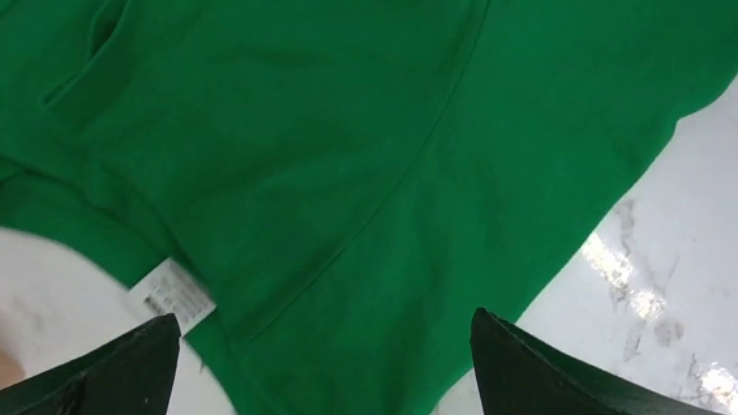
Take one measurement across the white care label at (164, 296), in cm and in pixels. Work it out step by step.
True span: about 3.0 cm
Endpoints: (145, 277), (194, 326)
Apparent span = sqrt((194 - 145)^2 + (326 - 277)^2) = 69 px
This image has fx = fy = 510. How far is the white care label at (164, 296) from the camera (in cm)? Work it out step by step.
Depth = focal length * true span / apparent span = 510 * 3.0 / 69 = 22.2 cm
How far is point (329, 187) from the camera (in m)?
0.213
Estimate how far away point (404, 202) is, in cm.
21.5
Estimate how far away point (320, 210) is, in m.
0.214
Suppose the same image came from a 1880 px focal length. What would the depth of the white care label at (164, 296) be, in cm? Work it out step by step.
Depth = focal length * true span / apparent span = 1880 * 3.0 / 69 = 81.7 cm
